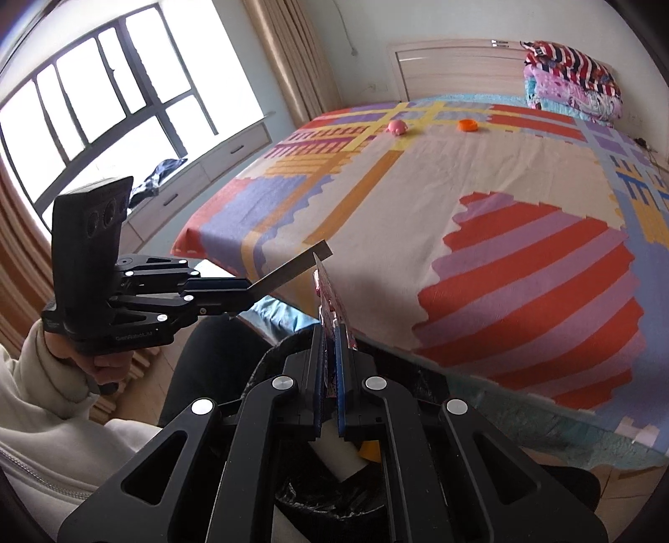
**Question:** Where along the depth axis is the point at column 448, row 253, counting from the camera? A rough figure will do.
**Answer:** 17 cm.

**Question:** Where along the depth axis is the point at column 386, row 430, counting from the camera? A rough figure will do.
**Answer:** 7 cm.

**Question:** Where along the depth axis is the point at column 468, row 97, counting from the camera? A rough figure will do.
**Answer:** 127 cm.

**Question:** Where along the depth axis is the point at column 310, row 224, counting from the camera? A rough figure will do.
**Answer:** 25 cm.

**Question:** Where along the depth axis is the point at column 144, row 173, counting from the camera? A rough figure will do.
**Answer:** 149 cm.

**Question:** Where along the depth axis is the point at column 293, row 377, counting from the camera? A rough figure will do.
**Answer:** 9 cm.

